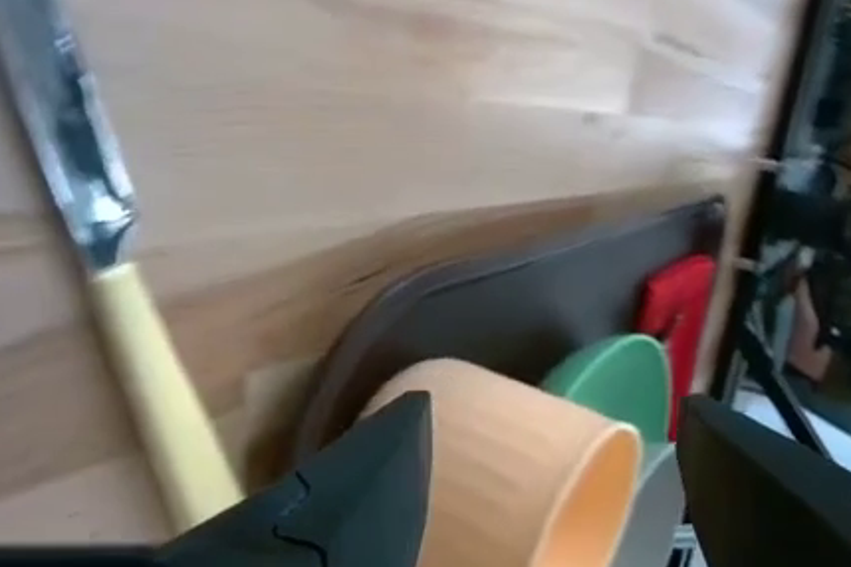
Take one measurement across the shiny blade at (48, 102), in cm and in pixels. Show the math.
Real size ≈ 1.7 cm
Edge pixels: (18, 115), (94, 83)
Apparent size = sqrt((94 - 18)^2 + (115 - 83)^2) = 82 px
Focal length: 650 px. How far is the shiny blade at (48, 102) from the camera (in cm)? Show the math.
Distance = focal length * real size / apparent size = 650 * 1.7 / 82 = 13.5 cm
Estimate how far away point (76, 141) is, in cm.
14.1
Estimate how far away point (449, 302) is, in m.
0.272
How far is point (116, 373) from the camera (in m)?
0.165
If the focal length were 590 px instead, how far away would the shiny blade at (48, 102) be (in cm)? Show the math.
Distance = focal length * real size / apparent size = 590 * 1.7 / 82 = 12.2 cm
